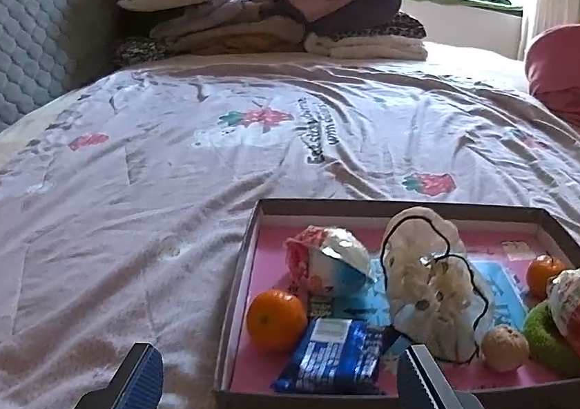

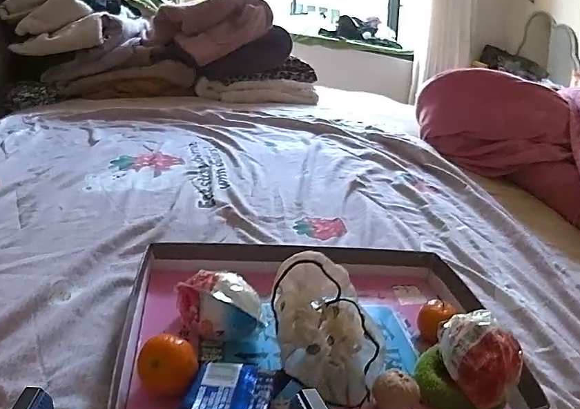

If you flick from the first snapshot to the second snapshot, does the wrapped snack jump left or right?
Left.
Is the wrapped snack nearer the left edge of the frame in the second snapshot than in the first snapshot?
Yes.
